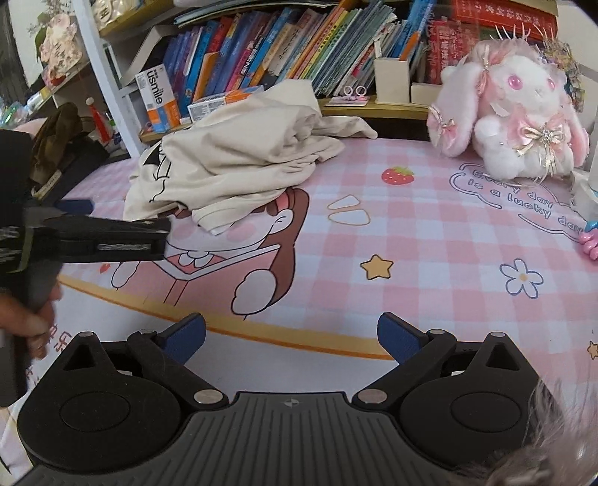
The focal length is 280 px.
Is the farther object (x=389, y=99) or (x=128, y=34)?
(x=128, y=34)

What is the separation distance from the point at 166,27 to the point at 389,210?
0.566m

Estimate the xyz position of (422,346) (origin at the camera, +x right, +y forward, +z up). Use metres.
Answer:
(0.048, 0.088, -0.035)

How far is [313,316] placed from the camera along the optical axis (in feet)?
0.621

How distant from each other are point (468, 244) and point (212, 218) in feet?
0.792

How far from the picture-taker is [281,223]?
26.9 centimetres

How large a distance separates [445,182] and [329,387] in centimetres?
24.6

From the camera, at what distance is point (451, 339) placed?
0.257ft

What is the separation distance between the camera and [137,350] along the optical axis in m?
0.073

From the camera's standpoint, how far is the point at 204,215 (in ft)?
0.892

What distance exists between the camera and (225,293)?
0.721 ft

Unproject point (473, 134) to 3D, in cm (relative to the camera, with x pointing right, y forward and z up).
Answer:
(21.6, 25.4, 13.4)

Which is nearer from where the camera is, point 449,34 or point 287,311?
point 287,311

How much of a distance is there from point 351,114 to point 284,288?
12.19 inches

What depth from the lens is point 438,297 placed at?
0.580 ft

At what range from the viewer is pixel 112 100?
462 millimetres

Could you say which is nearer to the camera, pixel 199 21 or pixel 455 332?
pixel 455 332

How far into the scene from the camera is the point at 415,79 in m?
0.352

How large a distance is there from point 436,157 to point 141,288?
1.221ft

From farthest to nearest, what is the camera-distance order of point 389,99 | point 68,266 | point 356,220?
point 389,99 > point 68,266 > point 356,220

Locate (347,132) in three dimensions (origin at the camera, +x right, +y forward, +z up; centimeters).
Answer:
(8.3, 36.8, 16.5)

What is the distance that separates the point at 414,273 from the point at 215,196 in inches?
7.82

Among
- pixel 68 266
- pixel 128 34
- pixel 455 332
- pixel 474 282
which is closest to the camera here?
pixel 455 332
